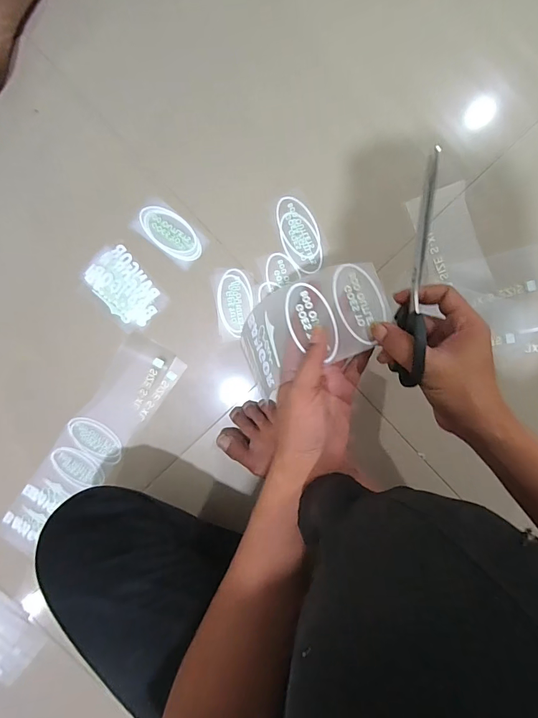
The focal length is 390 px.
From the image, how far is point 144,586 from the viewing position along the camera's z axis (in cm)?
40.1

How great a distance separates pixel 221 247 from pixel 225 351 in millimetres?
138

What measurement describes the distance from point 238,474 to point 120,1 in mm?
639

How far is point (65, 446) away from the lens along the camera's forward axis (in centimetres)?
55.2

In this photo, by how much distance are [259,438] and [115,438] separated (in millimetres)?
210

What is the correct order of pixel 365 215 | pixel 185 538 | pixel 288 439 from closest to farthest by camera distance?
1. pixel 288 439
2. pixel 185 538
3. pixel 365 215

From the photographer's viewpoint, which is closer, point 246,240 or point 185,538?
point 185,538

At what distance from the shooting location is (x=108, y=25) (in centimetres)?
50.0

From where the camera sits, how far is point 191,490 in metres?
0.559

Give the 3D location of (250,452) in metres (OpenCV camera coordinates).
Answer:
(-0.024, 0.124, 0.514)

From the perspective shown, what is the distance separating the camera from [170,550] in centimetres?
40.8

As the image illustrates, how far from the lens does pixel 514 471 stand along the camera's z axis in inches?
13.38

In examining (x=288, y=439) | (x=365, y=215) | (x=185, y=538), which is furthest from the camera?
(x=365, y=215)

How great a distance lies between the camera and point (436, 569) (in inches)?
7.35

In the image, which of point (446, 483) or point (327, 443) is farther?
point (446, 483)

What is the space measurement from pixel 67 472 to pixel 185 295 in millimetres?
308

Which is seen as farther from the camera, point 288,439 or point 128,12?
point 128,12

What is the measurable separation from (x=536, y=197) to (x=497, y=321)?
0.160 meters

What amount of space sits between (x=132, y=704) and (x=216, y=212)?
21.66 inches

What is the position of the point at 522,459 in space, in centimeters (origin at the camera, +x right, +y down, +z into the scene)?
(21.8, 8.6, 33.2)

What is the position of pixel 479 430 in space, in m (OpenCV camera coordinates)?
(0.186, 0.063, 0.342)

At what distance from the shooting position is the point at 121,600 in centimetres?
40.5

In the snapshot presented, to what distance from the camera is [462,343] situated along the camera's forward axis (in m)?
0.352
